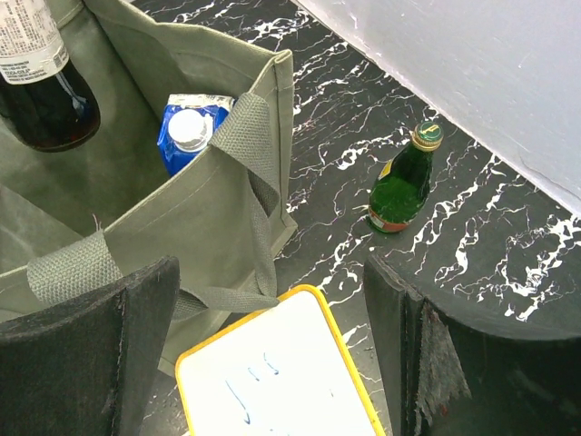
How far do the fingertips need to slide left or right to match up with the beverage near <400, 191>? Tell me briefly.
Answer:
13.7 cm to the right, more or less.
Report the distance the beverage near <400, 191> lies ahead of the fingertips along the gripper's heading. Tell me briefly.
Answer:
20.2 cm along the approach axis.
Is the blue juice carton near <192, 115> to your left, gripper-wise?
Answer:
yep
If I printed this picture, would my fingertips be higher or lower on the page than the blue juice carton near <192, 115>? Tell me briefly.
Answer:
In the picture, the fingertips appear lower than the blue juice carton near <192, 115>.
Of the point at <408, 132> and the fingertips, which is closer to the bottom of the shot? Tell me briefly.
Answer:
The fingertips are closer to the bottom edge than the point at <408, 132>.
